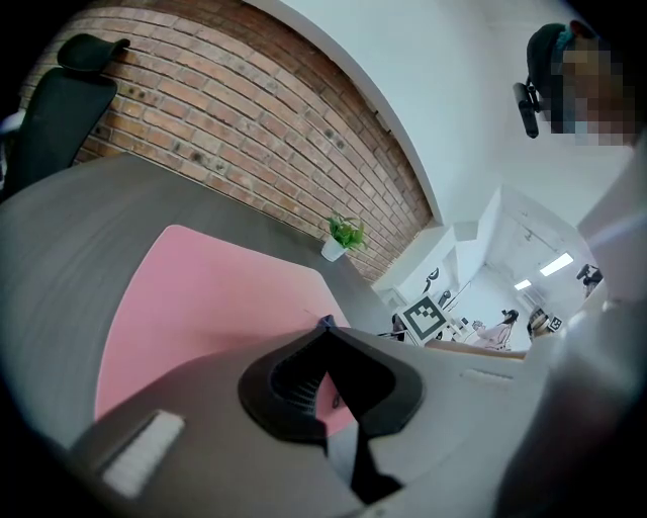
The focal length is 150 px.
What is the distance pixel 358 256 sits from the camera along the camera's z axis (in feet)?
3.575

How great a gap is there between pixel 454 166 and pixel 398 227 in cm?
59.1

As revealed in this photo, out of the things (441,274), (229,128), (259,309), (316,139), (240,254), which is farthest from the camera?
(441,274)

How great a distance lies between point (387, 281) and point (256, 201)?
1242 mm

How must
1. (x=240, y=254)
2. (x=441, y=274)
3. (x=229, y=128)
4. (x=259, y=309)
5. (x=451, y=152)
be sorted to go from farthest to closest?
(x=441, y=274) > (x=451, y=152) > (x=229, y=128) > (x=240, y=254) > (x=259, y=309)

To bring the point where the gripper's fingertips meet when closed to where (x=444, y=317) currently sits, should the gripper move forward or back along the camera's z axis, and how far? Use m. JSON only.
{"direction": "forward", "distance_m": 0.082}

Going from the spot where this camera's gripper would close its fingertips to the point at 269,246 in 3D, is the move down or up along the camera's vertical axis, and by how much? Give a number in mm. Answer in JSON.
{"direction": "up", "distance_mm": 83}

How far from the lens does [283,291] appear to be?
0.337m

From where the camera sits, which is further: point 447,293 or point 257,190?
point 447,293

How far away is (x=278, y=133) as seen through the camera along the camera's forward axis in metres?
0.476

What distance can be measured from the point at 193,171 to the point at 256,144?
0.261 metres

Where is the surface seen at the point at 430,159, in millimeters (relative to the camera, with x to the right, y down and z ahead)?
(567, -525, 651)

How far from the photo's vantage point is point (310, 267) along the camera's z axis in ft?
1.725

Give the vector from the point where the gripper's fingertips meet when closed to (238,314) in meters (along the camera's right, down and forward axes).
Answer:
(-0.150, 0.042, 0.109)

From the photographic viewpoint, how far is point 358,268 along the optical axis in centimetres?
118.0

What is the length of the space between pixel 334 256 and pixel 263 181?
44.4cm

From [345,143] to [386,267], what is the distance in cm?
109.7

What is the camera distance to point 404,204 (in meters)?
0.980

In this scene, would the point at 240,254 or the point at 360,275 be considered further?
the point at 360,275

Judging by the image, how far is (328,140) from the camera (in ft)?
1.842

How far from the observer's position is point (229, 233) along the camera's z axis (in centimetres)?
37.0

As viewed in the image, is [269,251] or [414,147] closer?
[269,251]

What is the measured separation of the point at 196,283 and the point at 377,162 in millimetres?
886

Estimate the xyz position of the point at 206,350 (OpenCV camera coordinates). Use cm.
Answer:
(-14.9, 11.9, 14.4)

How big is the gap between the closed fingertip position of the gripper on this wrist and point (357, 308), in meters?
0.423

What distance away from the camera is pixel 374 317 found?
0.527 metres

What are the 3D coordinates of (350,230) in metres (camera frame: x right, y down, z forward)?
(0.110, -0.115, 0.674)
